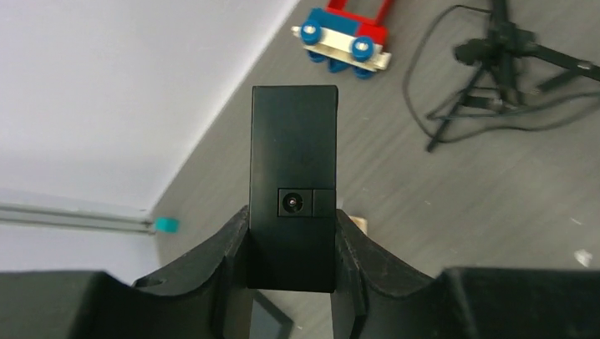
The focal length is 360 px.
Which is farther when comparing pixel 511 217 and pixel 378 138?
pixel 378 138

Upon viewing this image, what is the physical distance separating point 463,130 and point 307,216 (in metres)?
0.293

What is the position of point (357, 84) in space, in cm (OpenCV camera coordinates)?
(7.3, -10.8, 46.1)

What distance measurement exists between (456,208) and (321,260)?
27.3cm

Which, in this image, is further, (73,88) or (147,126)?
(147,126)

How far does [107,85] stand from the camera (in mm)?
593

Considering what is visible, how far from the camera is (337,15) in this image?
41.8cm

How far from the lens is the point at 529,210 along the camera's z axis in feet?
0.990

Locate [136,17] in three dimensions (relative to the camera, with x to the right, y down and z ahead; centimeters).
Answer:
(-24.5, -22.8, 53.7)

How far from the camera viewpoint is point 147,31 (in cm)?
55.5

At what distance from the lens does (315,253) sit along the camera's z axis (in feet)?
0.366

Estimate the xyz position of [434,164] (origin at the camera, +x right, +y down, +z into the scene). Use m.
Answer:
(0.137, -0.006, 0.369)

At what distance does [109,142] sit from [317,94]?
66.9cm

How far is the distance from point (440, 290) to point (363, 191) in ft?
1.268

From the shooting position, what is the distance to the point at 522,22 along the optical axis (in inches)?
13.18

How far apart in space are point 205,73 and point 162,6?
136 millimetres

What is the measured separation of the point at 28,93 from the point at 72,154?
0.459ft

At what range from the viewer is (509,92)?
0.274 meters

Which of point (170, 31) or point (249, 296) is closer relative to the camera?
point (249, 296)

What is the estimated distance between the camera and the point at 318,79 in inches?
20.17

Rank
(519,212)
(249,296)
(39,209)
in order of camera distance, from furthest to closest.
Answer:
(39,209)
(519,212)
(249,296)

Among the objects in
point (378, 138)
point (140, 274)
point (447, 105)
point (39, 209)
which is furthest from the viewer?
point (140, 274)

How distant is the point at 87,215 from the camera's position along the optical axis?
0.768 m
